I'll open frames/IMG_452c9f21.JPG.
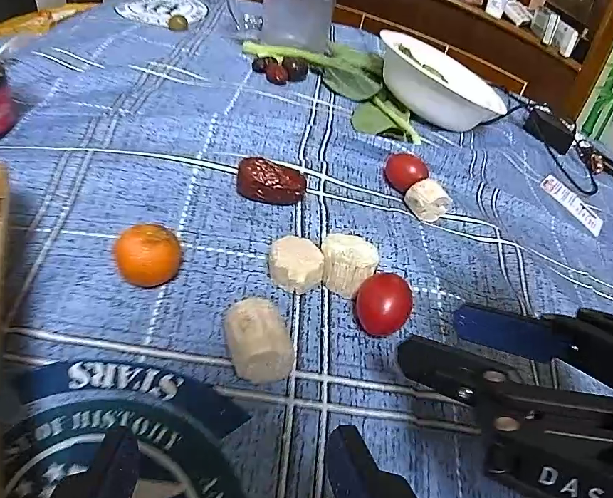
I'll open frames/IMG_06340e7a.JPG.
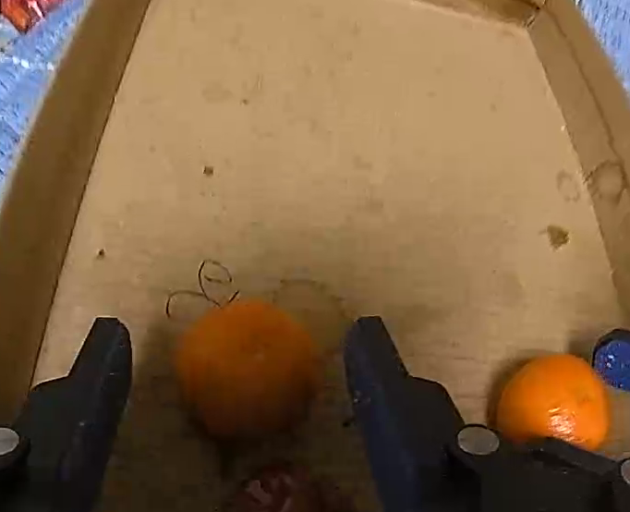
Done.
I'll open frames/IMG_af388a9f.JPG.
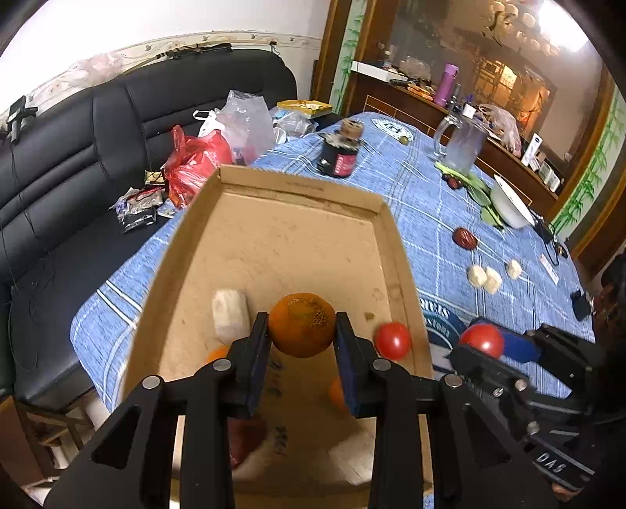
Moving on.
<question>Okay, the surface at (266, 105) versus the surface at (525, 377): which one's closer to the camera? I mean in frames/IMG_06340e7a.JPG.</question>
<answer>the surface at (525, 377)</answer>
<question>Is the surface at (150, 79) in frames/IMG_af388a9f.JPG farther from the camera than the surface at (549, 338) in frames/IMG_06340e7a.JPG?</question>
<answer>yes</answer>
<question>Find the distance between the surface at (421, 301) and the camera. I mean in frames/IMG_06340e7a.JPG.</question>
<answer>17.3 cm</answer>
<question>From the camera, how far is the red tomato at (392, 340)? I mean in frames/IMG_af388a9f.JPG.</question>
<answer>17.2 cm</answer>
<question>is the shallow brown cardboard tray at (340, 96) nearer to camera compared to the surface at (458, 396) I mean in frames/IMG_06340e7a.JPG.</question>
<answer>no</answer>
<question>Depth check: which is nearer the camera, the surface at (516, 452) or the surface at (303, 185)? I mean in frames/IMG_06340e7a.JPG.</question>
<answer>the surface at (516, 452)</answer>
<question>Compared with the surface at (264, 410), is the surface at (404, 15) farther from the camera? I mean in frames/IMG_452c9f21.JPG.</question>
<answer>yes</answer>
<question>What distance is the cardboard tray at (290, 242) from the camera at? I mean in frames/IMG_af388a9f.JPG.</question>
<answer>24.3 cm</answer>
